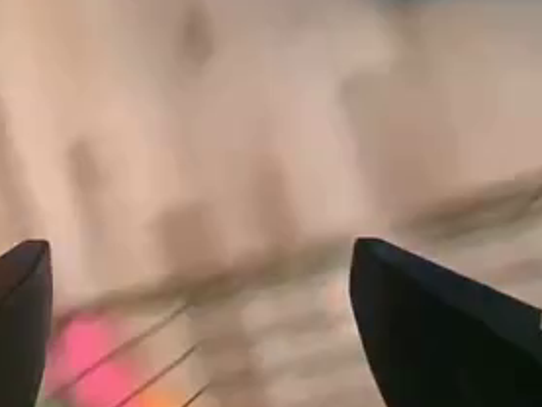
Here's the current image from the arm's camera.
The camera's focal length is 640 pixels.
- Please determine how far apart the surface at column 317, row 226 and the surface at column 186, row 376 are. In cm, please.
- The distance is about 13.0 cm.
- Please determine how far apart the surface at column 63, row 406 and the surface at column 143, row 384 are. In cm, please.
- The distance is about 5.4 cm.
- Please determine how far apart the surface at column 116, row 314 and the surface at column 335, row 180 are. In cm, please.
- The distance is about 17.0 cm.
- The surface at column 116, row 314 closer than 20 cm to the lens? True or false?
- false
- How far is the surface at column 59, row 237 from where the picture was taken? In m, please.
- 0.429 m.
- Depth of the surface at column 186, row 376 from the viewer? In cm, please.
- The camera is 41.8 cm from the surface at column 186, row 376.
